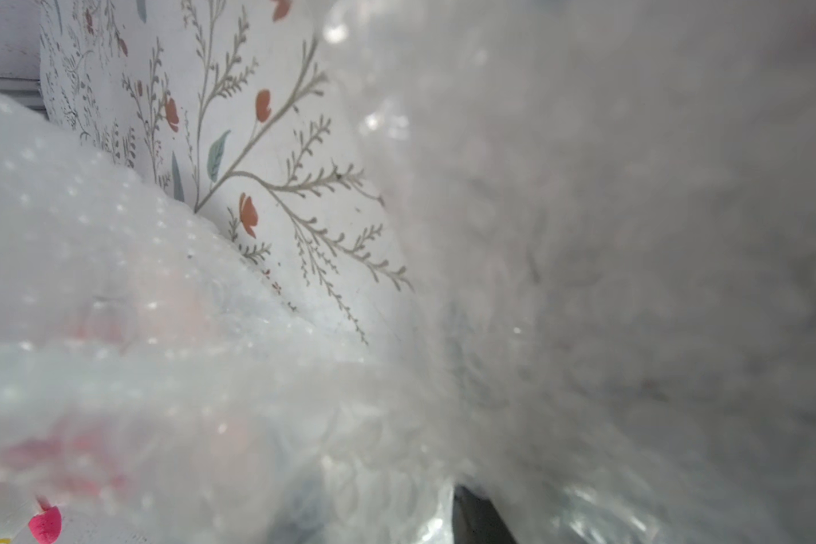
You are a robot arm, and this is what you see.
TCP correction for the bubble wrap located at (651, 122) ... 3.7 cm to the right, 8.2 cm up.
